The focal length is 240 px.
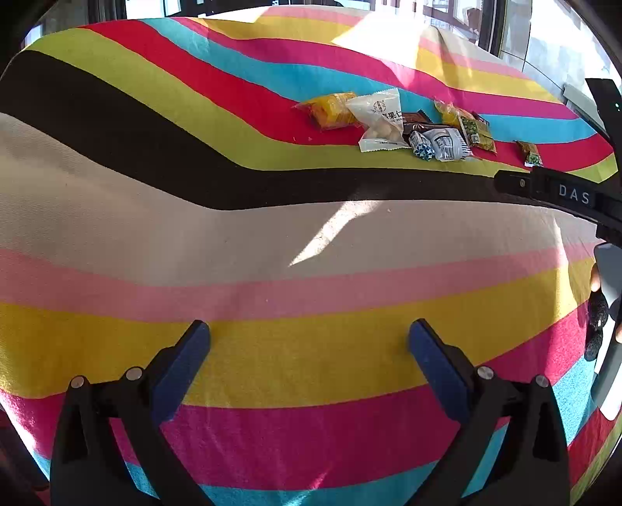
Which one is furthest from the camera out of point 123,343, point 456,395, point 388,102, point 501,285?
point 388,102

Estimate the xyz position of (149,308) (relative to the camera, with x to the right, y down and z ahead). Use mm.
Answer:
(-94, 31, 116)

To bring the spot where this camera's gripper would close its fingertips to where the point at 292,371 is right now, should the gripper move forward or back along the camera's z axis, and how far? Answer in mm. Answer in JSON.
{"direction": "back", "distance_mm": 28}

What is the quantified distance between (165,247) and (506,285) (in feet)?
0.758

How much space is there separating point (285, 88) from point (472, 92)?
32.1 cm

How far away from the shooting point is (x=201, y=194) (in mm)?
153

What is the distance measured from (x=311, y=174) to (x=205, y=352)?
0.503ft

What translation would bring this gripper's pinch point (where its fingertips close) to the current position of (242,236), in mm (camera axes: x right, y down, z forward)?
(-43, -47, 20)

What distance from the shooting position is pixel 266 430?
0.085 meters

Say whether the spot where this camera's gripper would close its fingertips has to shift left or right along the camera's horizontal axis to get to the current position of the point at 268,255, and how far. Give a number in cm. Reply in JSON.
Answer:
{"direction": "left", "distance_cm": 2.4}

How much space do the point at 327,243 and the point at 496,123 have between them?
1.373 feet

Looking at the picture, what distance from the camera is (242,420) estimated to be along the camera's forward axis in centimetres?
8.7

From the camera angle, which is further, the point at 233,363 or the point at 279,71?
the point at 279,71

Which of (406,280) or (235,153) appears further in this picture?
(235,153)

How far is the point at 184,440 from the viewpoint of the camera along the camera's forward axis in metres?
0.077

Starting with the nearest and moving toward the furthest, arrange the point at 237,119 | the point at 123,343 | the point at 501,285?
1. the point at 123,343
2. the point at 501,285
3. the point at 237,119

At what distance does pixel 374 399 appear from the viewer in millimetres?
93

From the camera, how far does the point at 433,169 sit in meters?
0.204

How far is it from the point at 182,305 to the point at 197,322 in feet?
0.080

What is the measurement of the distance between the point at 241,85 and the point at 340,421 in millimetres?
273

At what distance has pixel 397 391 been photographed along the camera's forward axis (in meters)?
0.095

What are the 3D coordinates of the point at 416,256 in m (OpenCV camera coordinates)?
(0.067, 0.000, 0.141)

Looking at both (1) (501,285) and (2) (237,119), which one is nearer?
(1) (501,285)

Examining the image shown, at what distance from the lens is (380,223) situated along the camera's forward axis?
15.8 cm

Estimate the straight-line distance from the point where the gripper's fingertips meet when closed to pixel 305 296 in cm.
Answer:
1.4

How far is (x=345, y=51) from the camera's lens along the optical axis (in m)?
0.228

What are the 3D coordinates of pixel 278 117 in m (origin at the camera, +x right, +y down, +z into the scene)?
(-0.031, -0.138, 0.209)
